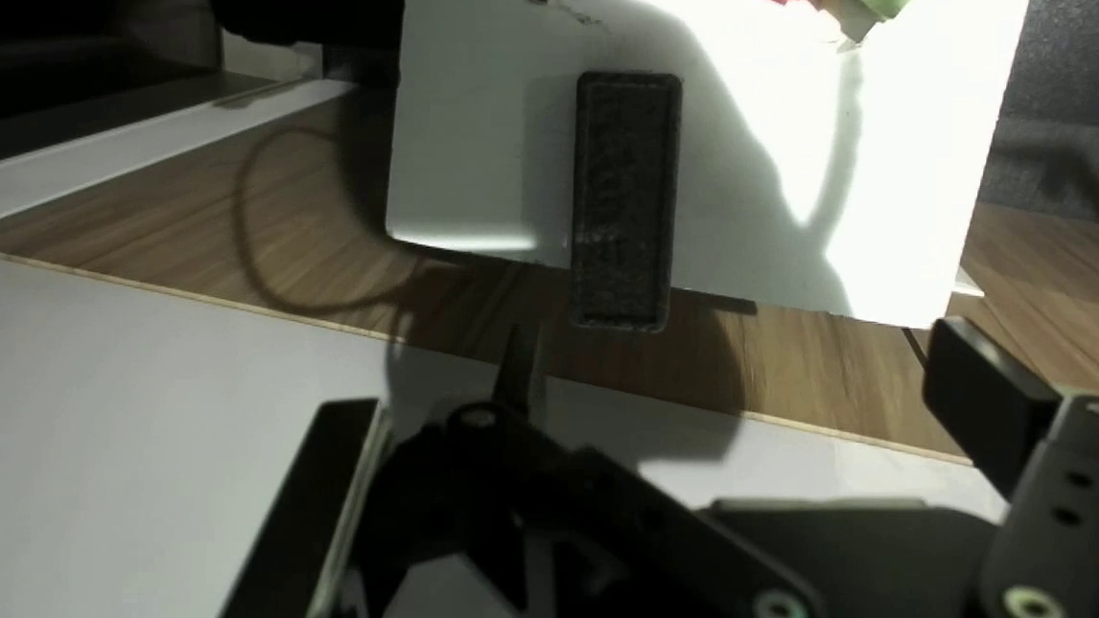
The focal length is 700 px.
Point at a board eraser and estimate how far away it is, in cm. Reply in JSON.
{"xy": [628, 102], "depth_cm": 34.8}
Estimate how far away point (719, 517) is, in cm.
9.4
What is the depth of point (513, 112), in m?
0.37
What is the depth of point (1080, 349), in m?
0.79
